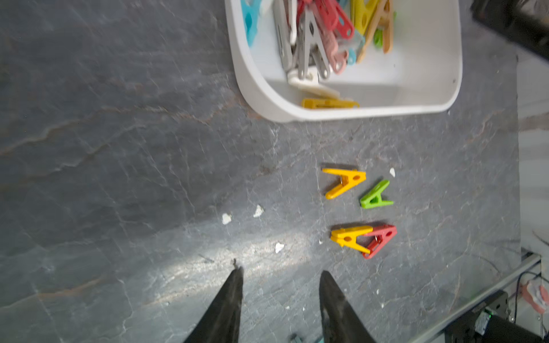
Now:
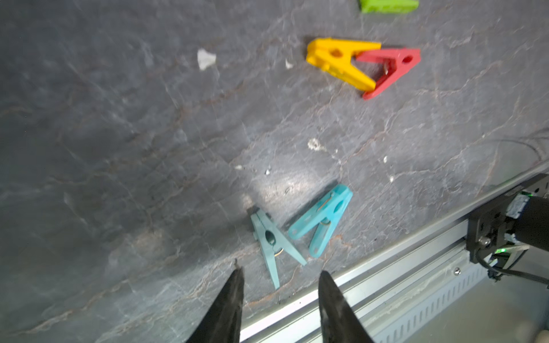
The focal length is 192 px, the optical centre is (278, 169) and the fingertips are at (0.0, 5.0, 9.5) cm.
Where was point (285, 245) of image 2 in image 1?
out of view
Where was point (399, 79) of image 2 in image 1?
[385, 244]
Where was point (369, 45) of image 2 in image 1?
[366, 229]
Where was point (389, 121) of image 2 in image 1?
[379, 265]
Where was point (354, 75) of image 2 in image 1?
[358, 248]
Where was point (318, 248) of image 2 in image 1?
out of view
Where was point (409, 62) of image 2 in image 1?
[390, 234]
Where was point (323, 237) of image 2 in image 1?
out of view
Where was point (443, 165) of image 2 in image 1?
[419, 291]
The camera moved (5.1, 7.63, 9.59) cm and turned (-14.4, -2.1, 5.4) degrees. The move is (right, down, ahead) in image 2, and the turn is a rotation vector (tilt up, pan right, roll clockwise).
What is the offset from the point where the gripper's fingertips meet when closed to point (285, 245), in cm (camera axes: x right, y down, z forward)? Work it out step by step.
In image 1: out of view, so can't triangulate
Estimated depth ≈ 13.1 cm
Right of the camera ≈ 0.5 cm
Down from the camera ≈ 4.8 cm
From the fingertips = (right, down, depth) - fingertips = (0.5, 4.8, 13.1) - (0.0, 5.0, 9.5) = (0.5, -0.2, 3.6) cm
Between the fingers? no
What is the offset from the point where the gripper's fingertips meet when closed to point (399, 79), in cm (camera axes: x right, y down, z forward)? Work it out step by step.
In image 1: (385, 244)
Lens distortion: small, but non-square pixels can throw off triangulation
Estimated depth ≈ 15.8 cm
Right of the camera ≈ 10.0 cm
Down from the camera ≈ -7.0 cm
From the fingertips = (right, down, depth) - fingertips = (10.0, -7.0, 15.8) - (0.0, 5.0, 9.5) = (10.0, -12.0, 6.3) cm
Between the fingers? no
